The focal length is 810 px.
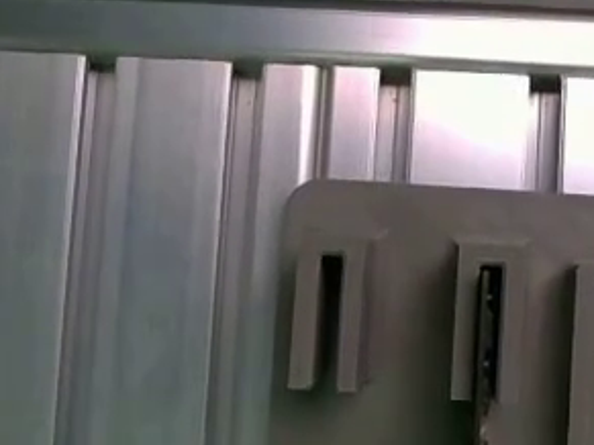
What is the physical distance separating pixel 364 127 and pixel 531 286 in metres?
0.060

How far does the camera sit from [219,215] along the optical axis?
216mm

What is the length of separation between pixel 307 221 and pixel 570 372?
0.245ft

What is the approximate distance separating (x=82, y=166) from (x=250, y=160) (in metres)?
0.044

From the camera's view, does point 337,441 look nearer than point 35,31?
Yes

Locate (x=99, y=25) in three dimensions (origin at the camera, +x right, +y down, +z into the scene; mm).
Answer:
(-51, -52, 224)

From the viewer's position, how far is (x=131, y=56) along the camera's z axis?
8.75 inches

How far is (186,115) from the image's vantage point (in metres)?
0.219

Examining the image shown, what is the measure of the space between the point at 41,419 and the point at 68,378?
13 millimetres

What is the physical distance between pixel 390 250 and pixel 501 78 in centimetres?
5.3

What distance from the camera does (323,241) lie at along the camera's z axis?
0.184m

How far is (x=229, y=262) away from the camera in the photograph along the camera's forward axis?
0.215 meters

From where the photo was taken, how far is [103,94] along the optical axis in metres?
0.224

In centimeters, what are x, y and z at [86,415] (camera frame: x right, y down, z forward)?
(-5.3, 5.0, 22.0)

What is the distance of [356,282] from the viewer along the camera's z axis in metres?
0.181

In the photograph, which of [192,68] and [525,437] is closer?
[525,437]

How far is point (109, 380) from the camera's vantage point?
219 millimetres

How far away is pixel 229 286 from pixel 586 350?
91 millimetres

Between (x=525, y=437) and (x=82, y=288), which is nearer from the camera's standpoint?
(x=525, y=437)

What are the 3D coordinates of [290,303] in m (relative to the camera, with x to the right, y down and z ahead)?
(-0.001, 0.020, 0.209)

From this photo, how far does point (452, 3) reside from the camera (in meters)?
0.209
